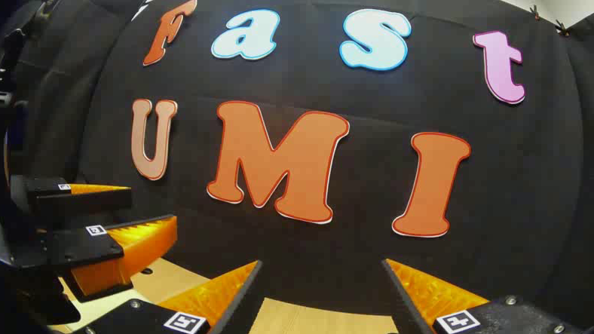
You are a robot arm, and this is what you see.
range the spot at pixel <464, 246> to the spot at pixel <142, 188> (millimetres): 936
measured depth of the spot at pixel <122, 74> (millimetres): 648
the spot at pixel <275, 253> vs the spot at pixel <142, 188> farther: spot at pixel <142, 188>
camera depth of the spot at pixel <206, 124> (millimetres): 598
